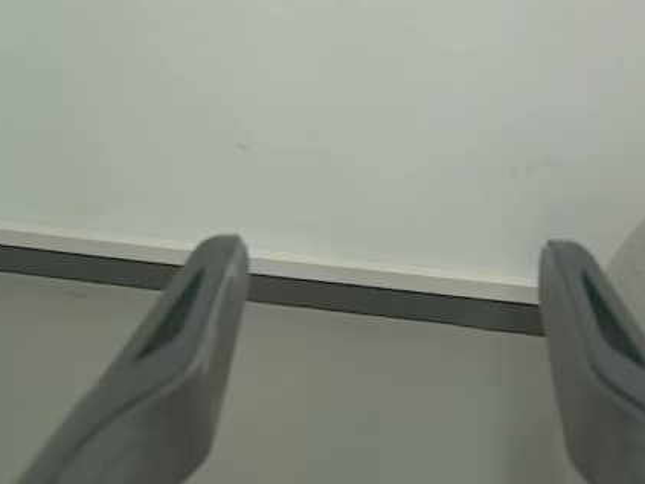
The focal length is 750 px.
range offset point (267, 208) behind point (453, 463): 122 millimetres
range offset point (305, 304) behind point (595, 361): 768 millimetres
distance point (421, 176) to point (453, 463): 273 millimetres
